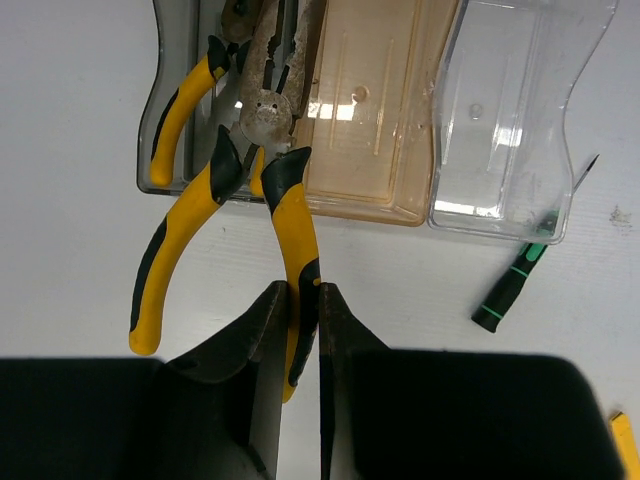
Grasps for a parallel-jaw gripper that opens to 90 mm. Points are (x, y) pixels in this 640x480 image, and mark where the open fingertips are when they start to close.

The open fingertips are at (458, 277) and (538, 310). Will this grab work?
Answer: Yes

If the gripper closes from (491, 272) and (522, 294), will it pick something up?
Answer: Yes

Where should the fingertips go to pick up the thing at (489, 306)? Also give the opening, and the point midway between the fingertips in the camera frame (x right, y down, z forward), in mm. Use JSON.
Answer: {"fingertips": [[484, 269], [528, 294]], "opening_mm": 39, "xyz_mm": [140, 26, 285]}

